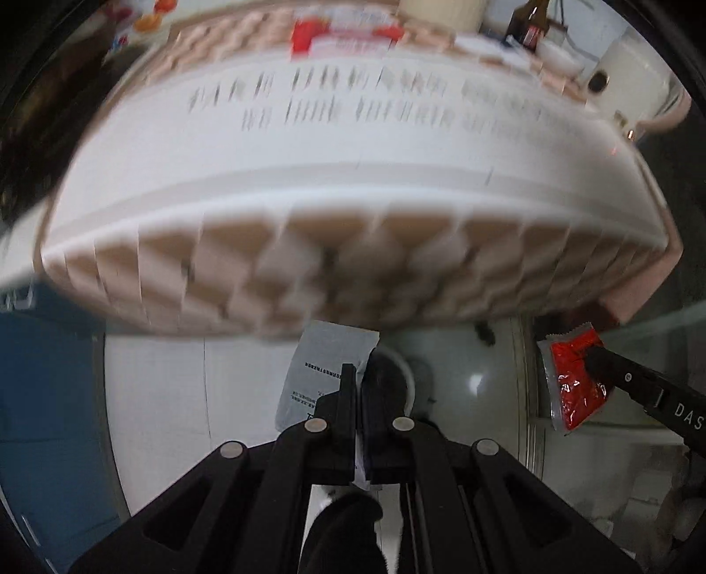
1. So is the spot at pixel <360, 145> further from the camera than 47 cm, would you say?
no
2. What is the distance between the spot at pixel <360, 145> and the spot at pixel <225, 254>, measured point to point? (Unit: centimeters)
14.7 cm
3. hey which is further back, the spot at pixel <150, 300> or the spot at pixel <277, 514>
the spot at pixel <150, 300>
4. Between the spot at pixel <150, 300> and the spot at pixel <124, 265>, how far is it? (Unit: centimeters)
9.6 cm
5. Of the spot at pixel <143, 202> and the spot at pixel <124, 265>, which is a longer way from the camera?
the spot at pixel <124, 265>
